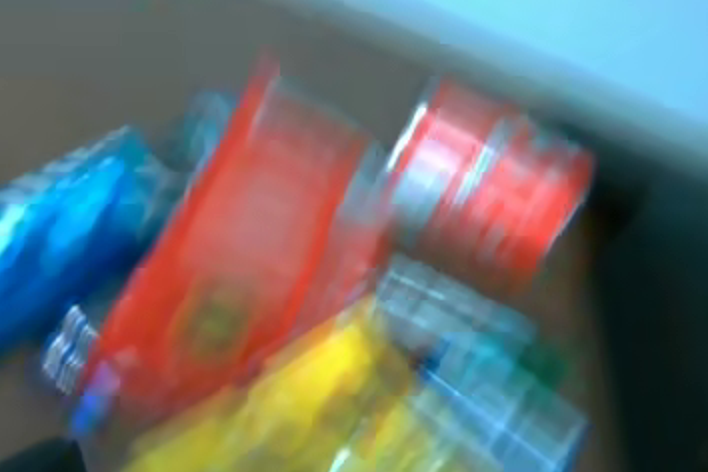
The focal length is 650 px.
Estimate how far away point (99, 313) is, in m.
0.263
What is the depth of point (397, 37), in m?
0.593
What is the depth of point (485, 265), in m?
0.377
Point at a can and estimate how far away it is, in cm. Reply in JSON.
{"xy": [489, 177], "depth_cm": 35.1}
